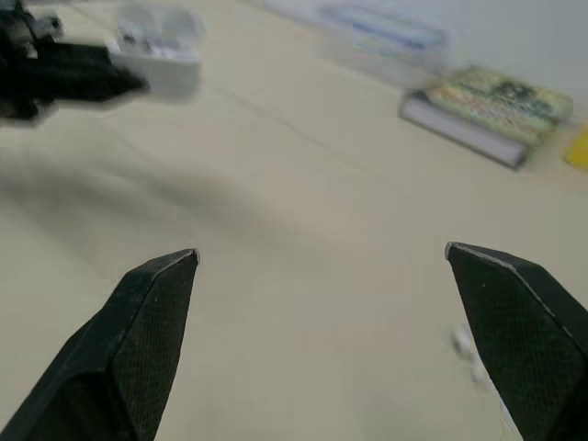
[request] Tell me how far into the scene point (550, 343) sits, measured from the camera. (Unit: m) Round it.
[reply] about 0.06 metres
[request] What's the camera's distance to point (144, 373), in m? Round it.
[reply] about 0.07 metres
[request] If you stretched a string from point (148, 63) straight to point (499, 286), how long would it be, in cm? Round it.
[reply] about 20 centimetres
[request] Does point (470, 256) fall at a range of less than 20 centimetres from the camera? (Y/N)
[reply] Y
